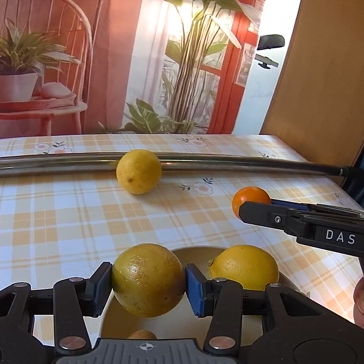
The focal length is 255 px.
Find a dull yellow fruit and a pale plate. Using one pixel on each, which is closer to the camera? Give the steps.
Dull yellow fruit: at (147, 280), depth: about 12.4 cm
Pale plate: at (194, 255), depth: about 23.2 cm
Depths: 12.4 < 23.2
Answer: dull yellow fruit
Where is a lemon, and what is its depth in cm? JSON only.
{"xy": [245, 266], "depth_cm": 19.3}
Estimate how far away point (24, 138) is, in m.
0.408
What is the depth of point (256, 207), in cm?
18.6
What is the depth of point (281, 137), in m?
0.662
